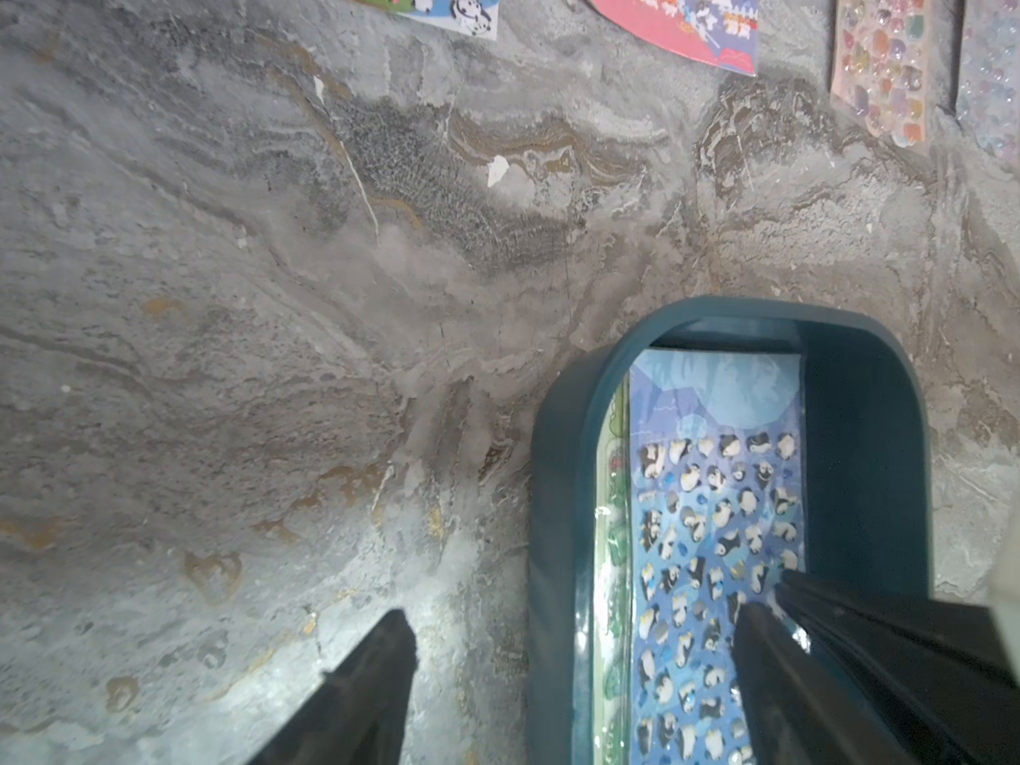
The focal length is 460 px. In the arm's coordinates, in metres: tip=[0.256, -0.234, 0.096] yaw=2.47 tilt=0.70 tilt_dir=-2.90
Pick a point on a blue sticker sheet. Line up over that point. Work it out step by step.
Blue sticker sheet: pixel (715, 404)
Where the gripper would land: (473, 527)
Offset right in the picture ≈ 0.099 m
Offset up in the picture ≈ 0.041 m
Picture right, in the arm's axes = (cos(yaw), sin(yaw)) = (cos(2.47), sin(2.47)) = (-0.783, 0.622)
Picture up, in the arm's axes = (-sin(yaw), cos(yaw)) = (-0.622, -0.783)
Move = offset right · picture right + offset up · picture up = 0.099 · (-0.783, 0.622) + 0.041 · (-0.622, -0.783) = (-0.103, 0.029) m
Target = tip + move = (0.256, -0.234) + (-0.103, 0.029) = (0.153, -0.205) m
Length of the move = √((-0.103)² + 0.029²) = 0.107 m
Lined up before moving (within 0.02 m)? 0.107 ≥ 0.02, so no
